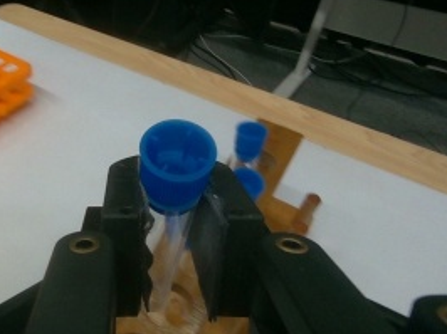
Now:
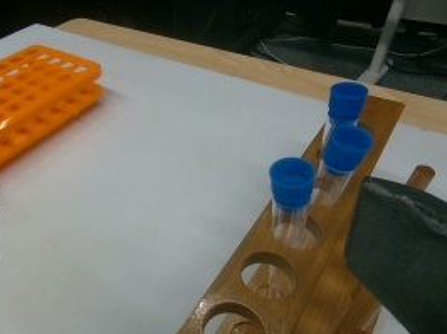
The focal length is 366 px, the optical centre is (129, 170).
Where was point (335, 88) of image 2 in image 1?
[243, 127]
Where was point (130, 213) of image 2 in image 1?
[54, 224]
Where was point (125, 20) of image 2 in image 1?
[66, 3]
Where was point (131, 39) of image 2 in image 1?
[68, 33]
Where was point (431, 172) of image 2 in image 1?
[318, 199]
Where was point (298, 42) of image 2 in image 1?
[234, 40]
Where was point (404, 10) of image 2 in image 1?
[325, 20]
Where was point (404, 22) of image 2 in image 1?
[325, 31]
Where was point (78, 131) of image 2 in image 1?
[5, 133]
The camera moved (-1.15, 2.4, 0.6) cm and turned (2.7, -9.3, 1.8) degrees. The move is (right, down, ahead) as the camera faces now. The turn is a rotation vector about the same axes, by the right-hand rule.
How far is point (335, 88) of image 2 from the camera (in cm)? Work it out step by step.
In image 1: (243, 127)
Lens distortion: small
With the camera's turn undone = (243, 127) rotated by (-2.7, 9.3, -1.8) degrees = (310, 137)
Disparity in y = 137 - 88 = 49 px
Pixels from centre = 137 - 170 = -33 px
Depth = (focal length * move down - pixels from centre * move ahead) / disparity = (366 * 2.4 - (-33) * 0.6) / 49 = (878.4 - (-19.8)) / 49 = 898.2 / 49 = 18.3 cm
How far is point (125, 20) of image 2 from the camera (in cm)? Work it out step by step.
In image 1: (66, 3)
Lens distortion: small
With the camera's turn undone = (66, 3) rotated by (-2.7, 9.3, -1.8) degrees = (122, 27)
Disparity in y = 27 - 20 = 7 px, too small to triangulate
Depth: about 164.0 cm
